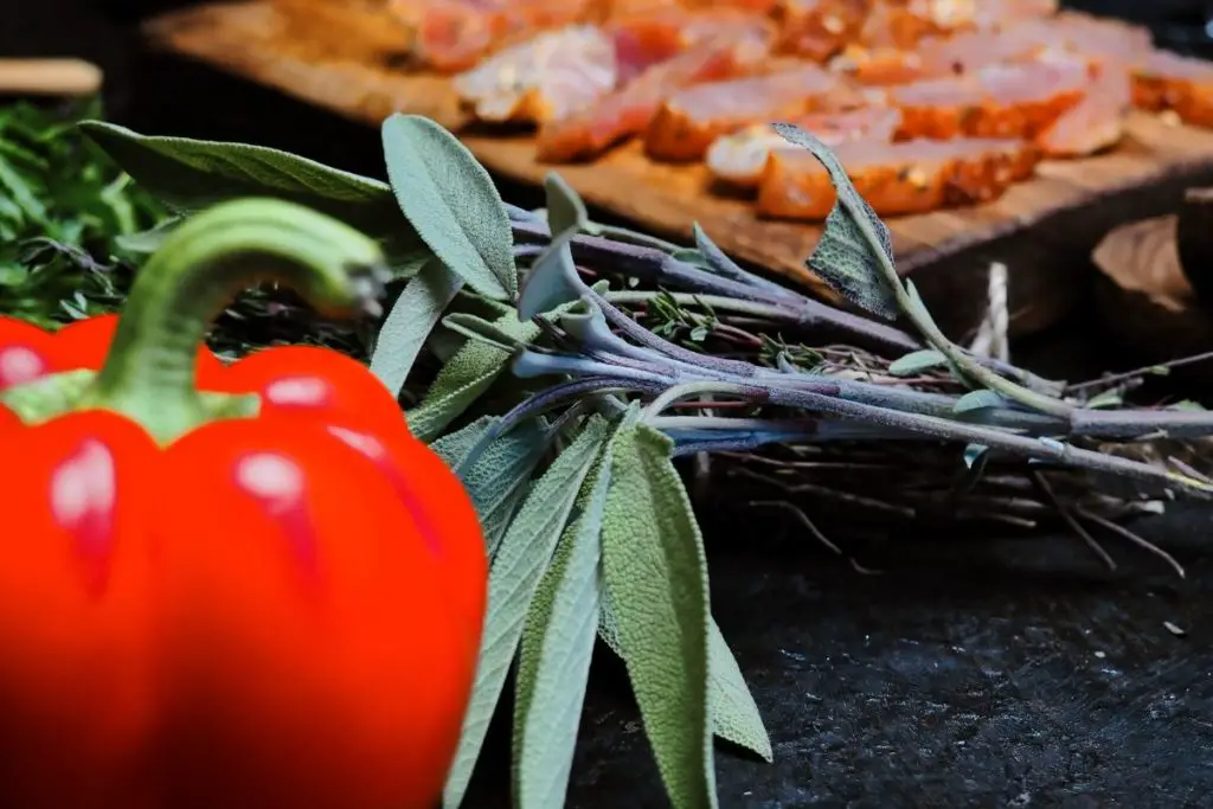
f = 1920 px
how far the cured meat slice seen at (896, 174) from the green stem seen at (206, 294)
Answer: 10.0in
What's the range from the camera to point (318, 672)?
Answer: 10.6in
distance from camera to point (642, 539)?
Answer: 12.0in
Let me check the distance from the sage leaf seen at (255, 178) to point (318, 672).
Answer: 4.0in
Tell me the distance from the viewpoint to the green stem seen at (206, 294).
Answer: 10.7in
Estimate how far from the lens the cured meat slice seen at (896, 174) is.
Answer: 19.2in
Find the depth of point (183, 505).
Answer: 10.6in
